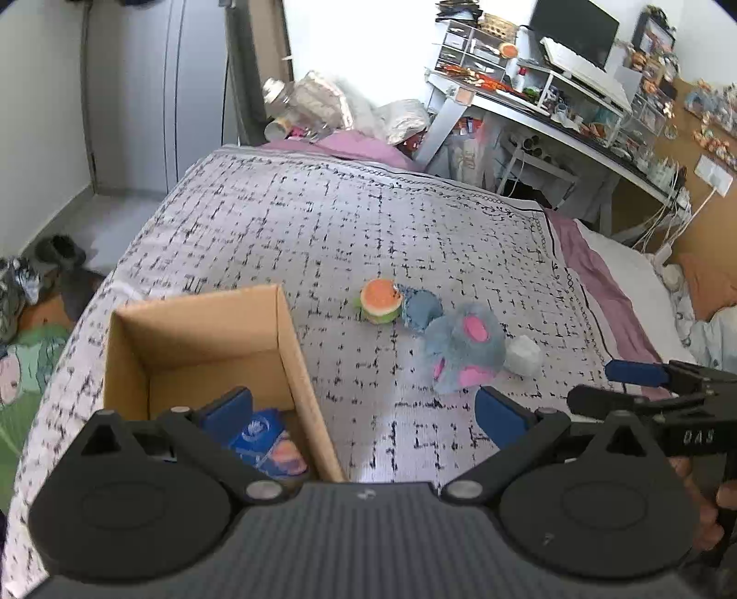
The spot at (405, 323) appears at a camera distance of 391 millimeters.
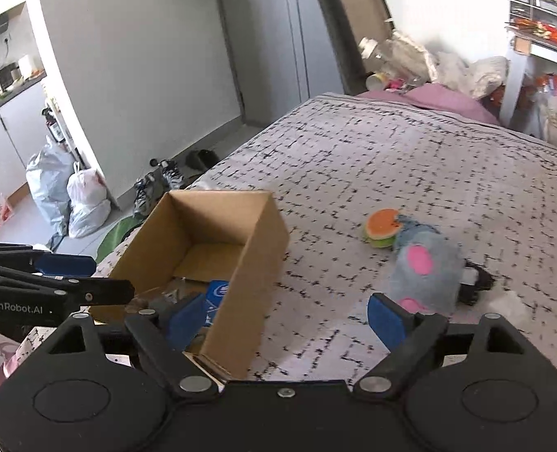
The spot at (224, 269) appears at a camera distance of 395 millimeters.
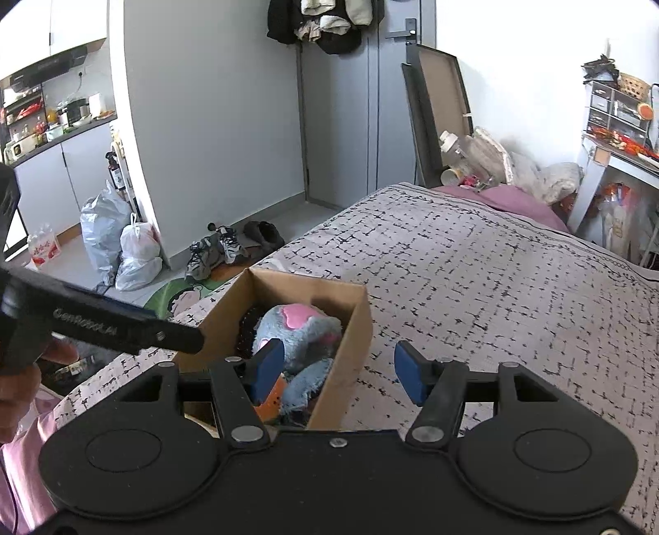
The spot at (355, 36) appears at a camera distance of 1083 millimeters.
